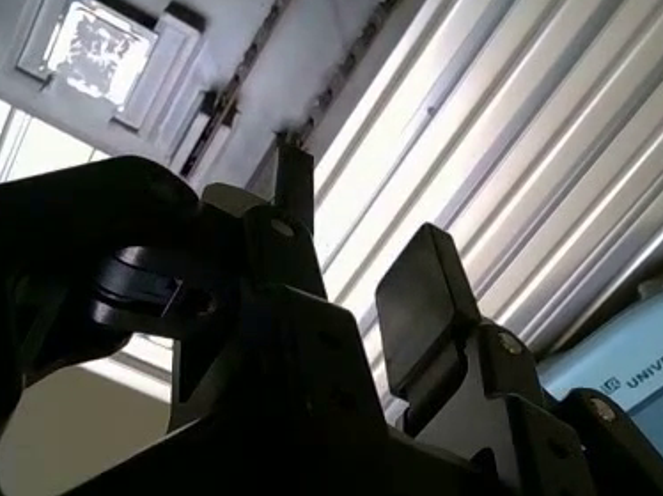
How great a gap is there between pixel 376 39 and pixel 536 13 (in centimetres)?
7.0

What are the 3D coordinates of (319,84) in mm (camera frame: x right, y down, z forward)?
(-5, -71, 304)

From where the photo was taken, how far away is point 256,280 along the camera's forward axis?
0.323 ft

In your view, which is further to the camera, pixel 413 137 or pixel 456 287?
pixel 413 137

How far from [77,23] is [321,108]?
106 mm

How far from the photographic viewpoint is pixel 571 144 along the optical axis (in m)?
0.329

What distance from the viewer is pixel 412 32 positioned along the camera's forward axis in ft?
0.988

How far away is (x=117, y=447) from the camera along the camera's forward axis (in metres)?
0.415

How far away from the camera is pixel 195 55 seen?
11.60 inches

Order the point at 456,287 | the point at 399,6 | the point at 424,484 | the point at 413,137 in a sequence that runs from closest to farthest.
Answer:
the point at 424,484
the point at 456,287
the point at 399,6
the point at 413,137

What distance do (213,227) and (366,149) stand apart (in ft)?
0.741

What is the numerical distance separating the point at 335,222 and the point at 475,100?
3.48 inches

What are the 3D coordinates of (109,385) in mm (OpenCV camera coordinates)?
(-126, 78, 395)

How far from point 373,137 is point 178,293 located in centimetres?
23.4

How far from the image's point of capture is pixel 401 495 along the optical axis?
0.228 ft

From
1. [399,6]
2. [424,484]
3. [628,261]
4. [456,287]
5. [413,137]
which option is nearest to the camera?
[424,484]

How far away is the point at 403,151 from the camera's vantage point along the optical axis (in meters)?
0.329

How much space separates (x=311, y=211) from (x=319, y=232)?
222mm

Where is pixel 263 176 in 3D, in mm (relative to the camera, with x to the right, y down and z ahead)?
(-30, -32, 313)

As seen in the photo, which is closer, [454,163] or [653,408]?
[454,163]

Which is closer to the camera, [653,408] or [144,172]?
[144,172]

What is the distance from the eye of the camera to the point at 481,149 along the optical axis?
1.081ft

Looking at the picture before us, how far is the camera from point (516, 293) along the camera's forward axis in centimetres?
37.3
